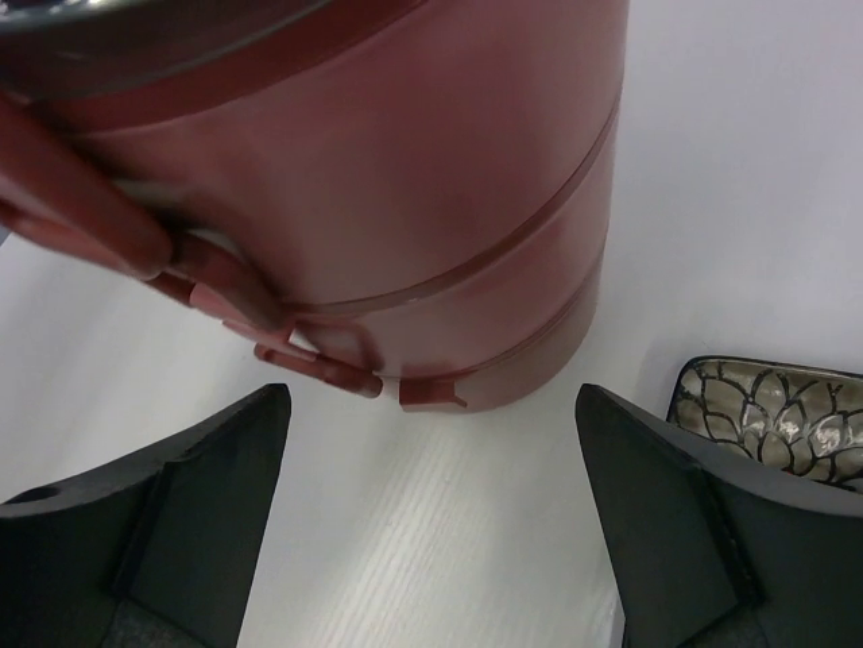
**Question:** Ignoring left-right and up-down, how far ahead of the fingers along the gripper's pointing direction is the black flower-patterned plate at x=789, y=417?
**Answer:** 0.034 m

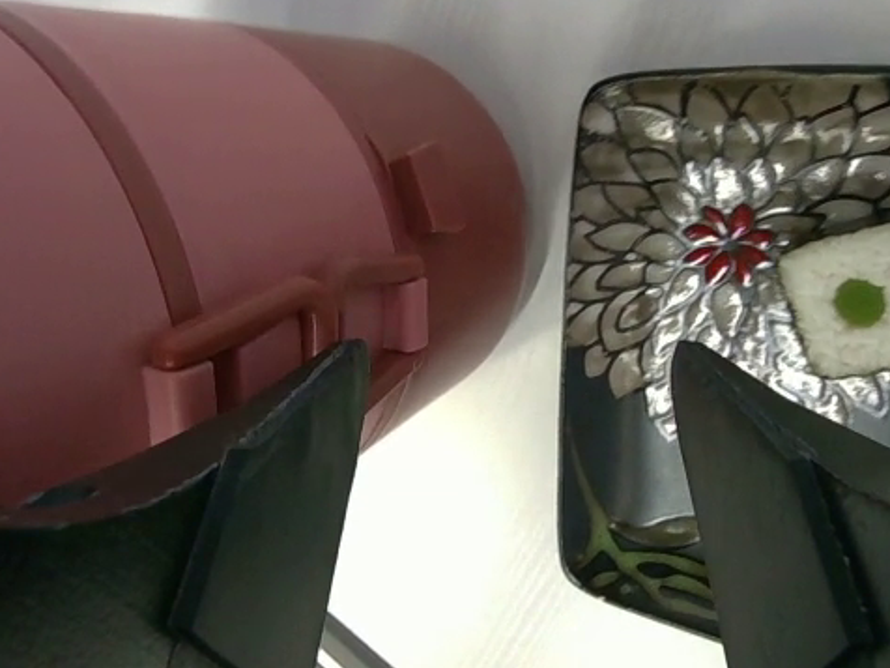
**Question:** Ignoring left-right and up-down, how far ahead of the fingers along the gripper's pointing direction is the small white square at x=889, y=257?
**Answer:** 0.048 m

